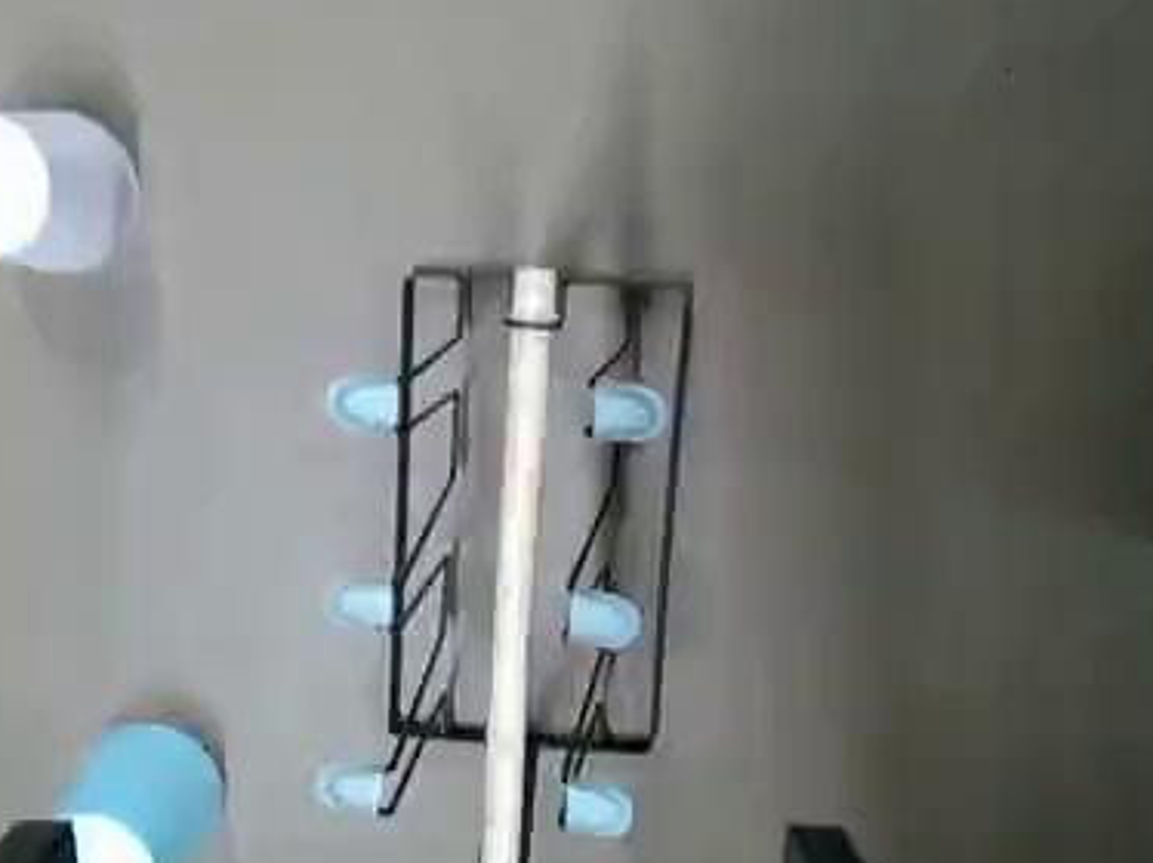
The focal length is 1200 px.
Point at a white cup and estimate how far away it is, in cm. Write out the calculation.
Location: (35, 189)
Opposite edges: (27, 112), (27, 266)
Size in pixels = 266 − 112 = 154 px
Real size ≈ 6.3 cm
Distance from the camera = focal length × real size ÷ size in pixels = 1200 × 6.3 ÷ 154 = 49.1 cm
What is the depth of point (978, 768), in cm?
59.3
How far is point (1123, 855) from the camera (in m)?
0.597
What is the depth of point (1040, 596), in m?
0.576
